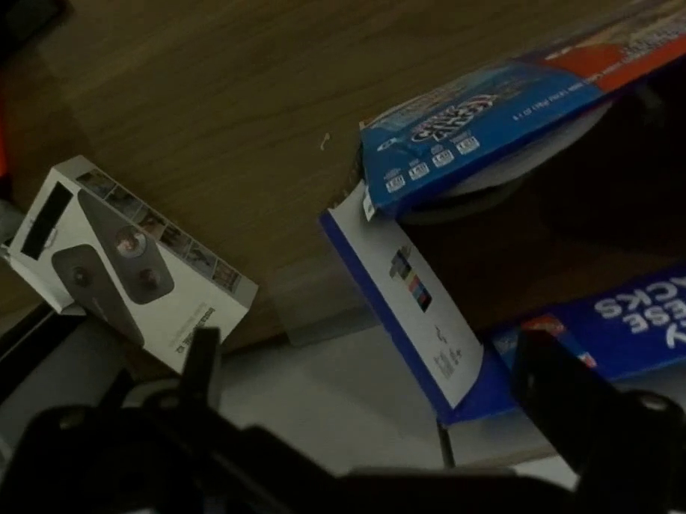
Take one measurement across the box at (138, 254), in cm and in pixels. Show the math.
Real size ≈ 12.3 cm
Edges: (94, 314), (165, 218)
Size in the image = √((165 − 94)² + (314 − 218)²) = 119 px
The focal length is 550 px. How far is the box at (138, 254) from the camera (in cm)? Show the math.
Depth = focal length × real size ÷ size in the image = 550 × 12.3 ÷ 119 = 56.8 cm
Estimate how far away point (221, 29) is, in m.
0.50
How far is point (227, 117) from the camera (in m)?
0.53
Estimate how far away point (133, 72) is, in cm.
52.7
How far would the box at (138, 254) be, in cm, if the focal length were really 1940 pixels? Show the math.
Depth = focal length × real size ÷ size in the image = 1940 × 12.3 ÷ 119 = 200.5 cm
